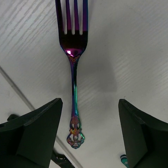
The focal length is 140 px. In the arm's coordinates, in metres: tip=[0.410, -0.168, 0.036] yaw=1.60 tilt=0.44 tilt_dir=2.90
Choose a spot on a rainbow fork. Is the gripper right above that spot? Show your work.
Rainbow fork: pixel (74, 70)
Where the gripper would land: (89, 95)
Offset right in the image ~ -0.014 m
Offset up in the image ~ 0.033 m
Image right, in the arm's axes = (cos(yaw), sin(yaw)) = (cos(1.60), sin(1.60)) = (-0.029, 1.000)
Image up, in the arm's axes = (-sin(yaw), cos(yaw)) = (-1.000, -0.029)
Move = offset right * image right + offset up * image up = -0.014 * (-0.029, 1.000) + 0.033 * (-1.000, -0.029) = (-0.033, -0.015) m
New position = tip + move = (0.410, -0.168) + (-0.033, -0.015) = (0.377, -0.183) m
Distance to move = sqrt((-0.033)**2 + (-0.015)**2) = 0.036 m
Lined up (within 0.02 m)? 0.036 >= 0.02, so no
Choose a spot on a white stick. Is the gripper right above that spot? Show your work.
White stick: pixel (21, 94)
Where the gripper would land: (89, 95)
Offset right in the image ~ -0.076 m
Offset up in the image ~ 0.005 m
Image right, in the arm's axes = (cos(yaw), sin(yaw)) = (cos(1.60), sin(1.60)) = (-0.029, 1.000)
Image up, in the arm's axes = (-sin(yaw), cos(yaw)) = (-1.000, -0.029)
Move = offset right * image right + offset up * image up = -0.076 * (-0.029, 1.000) + 0.005 * (-1.000, -0.029) = (-0.003, -0.076) m
New position = tip + move = (0.410, -0.168) + (-0.003, -0.076) = (0.407, -0.244) m
Distance to move = sqrt((-0.003)**2 + (-0.076)**2) = 0.076 m
Lined up (within 0.02 m)? 0.076 >= 0.02, so no
